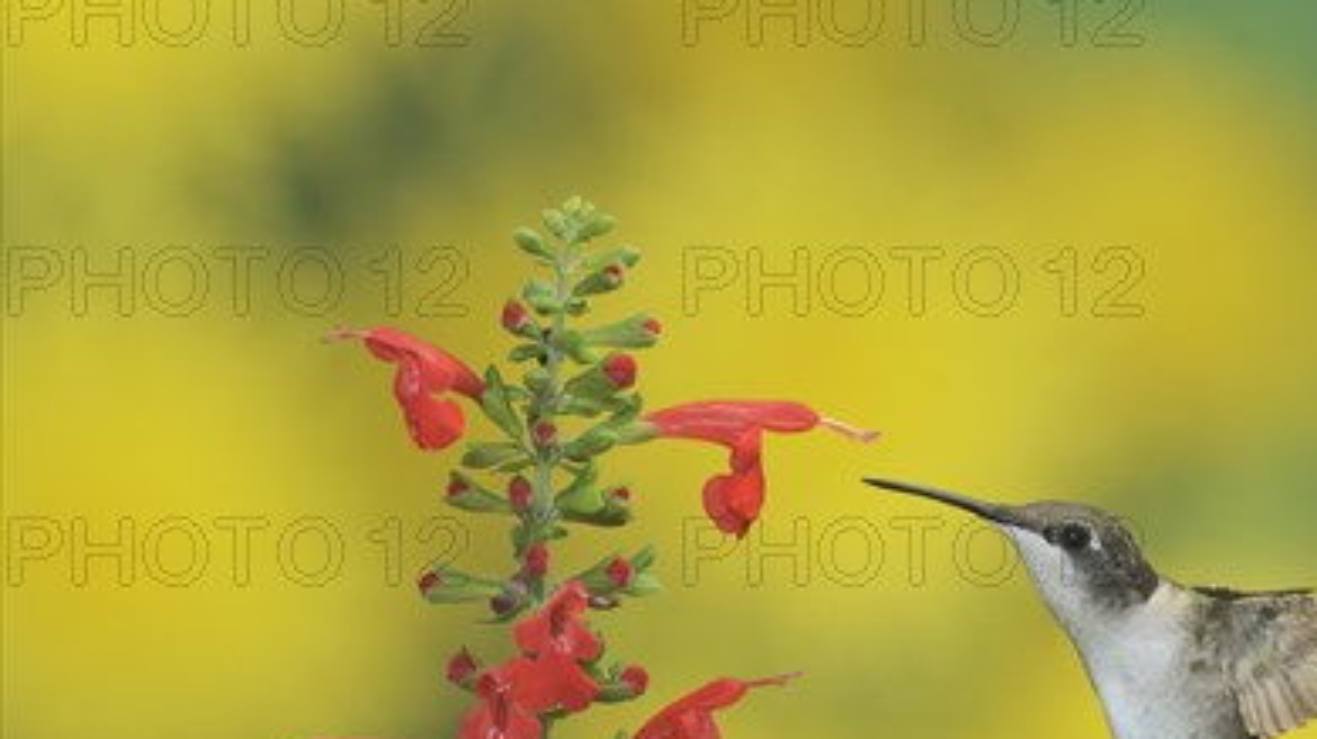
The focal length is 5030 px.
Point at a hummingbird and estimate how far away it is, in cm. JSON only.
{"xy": [1230, 713], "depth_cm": 63.2}
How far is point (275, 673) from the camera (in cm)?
80.4
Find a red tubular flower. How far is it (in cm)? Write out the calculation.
Position in the image: (744, 450)
Endpoints: (663, 436), (876, 433)
Size in pixels = sqrt((876 - 663)^2 + (436 - 433)^2) = 213 px
Actual size ≈ 2.1 cm
Depth = focal length * actual size / size in pixels = 5030 * 2.1 / 213 = 49.6 cm
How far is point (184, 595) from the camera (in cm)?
81.9
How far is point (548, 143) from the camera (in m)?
0.85
